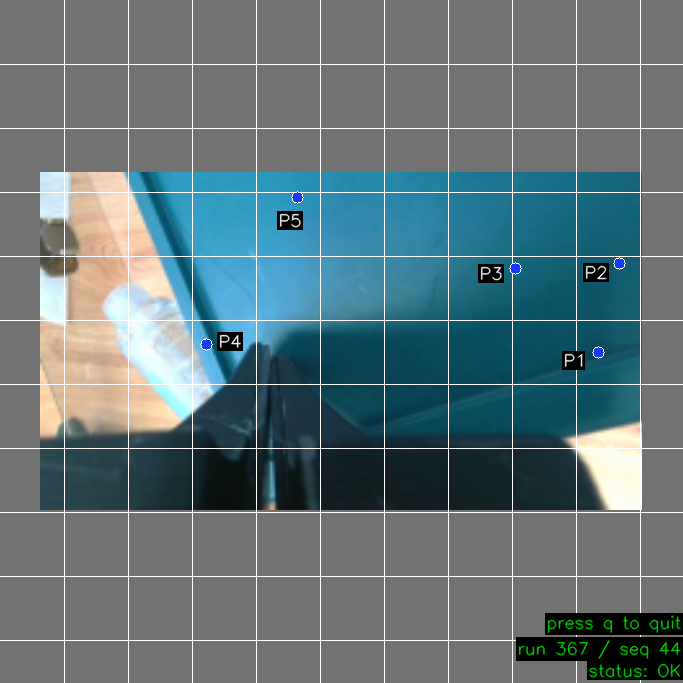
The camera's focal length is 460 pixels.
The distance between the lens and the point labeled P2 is 10 centimeters.
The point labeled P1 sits 11 centimeters from the camera.
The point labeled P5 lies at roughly 13 centimeters from the camera.
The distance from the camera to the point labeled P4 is 16 centimeters.
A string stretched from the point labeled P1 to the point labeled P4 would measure 12 centimeters.
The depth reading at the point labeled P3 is 11 centimeters.
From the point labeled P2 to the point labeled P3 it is 2 centimeters.
